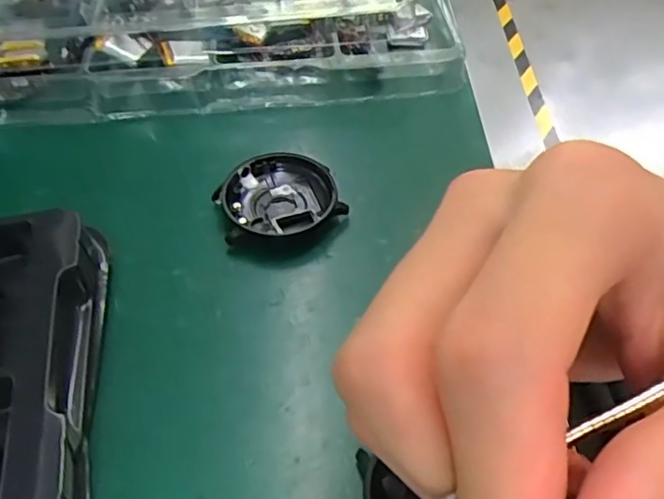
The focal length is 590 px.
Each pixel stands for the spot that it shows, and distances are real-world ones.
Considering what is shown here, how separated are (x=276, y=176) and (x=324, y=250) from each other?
0.137ft

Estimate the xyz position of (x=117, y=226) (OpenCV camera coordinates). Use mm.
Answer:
(-87, -9, 239)

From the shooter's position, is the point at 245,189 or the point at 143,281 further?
the point at 245,189

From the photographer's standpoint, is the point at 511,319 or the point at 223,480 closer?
the point at 511,319

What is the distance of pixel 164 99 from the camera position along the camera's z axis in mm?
287

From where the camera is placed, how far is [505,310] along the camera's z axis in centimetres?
9.2

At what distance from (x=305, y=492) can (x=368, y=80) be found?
202mm

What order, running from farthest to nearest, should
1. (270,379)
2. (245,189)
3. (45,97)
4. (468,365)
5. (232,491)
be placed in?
(45,97) → (245,189) → (270,379) → (232,491) → (468,365)

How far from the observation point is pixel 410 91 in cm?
29.1

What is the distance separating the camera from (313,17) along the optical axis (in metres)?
0.316

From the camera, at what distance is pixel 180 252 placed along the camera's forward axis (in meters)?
0.231

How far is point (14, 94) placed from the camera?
11.21 inches

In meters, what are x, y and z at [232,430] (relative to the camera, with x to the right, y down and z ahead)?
(-0.031, 0.057, 0.186)

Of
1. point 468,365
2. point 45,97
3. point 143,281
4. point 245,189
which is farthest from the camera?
point 45,97

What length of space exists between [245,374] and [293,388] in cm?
1.7

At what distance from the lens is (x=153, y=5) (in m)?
0.309

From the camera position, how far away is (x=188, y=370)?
0.200m

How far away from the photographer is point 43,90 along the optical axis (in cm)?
28.6

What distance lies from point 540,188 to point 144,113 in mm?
219

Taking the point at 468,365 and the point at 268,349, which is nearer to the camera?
the point at 468,365

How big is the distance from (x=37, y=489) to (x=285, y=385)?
76 mm

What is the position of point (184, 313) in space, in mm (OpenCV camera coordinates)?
(-53, 23, 213)

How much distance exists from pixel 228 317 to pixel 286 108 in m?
0.119
